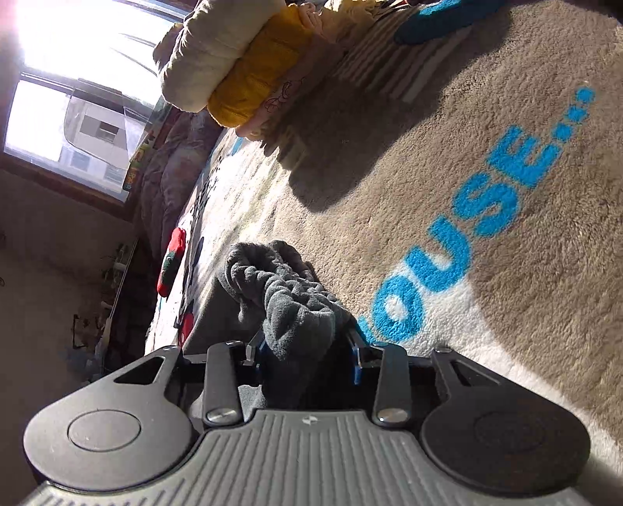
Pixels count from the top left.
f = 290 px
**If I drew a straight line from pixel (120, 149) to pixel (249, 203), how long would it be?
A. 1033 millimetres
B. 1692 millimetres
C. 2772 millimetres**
B

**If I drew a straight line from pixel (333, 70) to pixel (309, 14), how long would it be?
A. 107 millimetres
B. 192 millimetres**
A

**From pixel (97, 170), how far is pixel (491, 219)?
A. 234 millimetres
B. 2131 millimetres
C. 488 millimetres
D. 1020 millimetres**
B

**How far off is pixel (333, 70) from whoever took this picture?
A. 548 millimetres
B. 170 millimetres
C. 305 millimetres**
C

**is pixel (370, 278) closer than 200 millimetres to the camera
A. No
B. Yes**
B

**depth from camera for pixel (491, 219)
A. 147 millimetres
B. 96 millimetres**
B

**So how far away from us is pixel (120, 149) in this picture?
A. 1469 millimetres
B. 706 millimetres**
A

